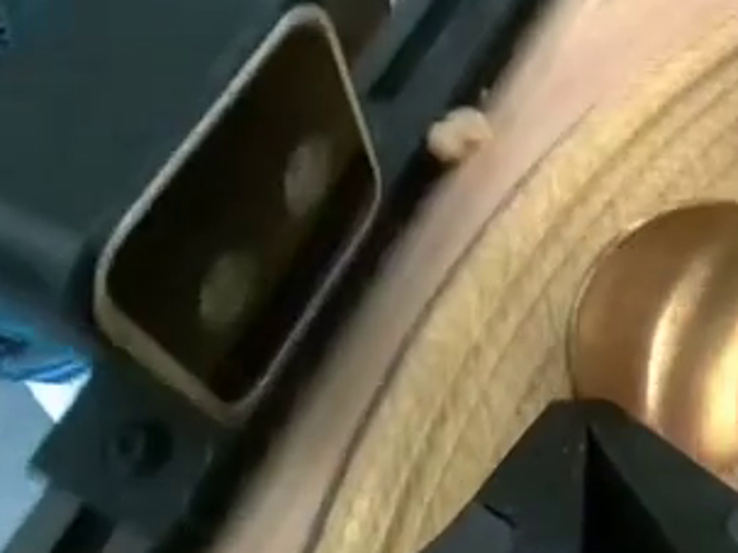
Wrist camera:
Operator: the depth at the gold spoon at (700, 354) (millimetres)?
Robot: About 110 millimetres.
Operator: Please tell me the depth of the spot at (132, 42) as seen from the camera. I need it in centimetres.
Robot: About 9.2 centimetres.
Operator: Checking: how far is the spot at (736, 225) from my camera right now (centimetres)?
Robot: About 11.4 centimetres.
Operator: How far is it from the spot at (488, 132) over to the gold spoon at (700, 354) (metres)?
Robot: About 0.059 metres.
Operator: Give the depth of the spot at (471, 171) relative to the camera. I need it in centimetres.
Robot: About 14.5 centimetres.
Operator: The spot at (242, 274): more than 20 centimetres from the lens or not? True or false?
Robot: False.
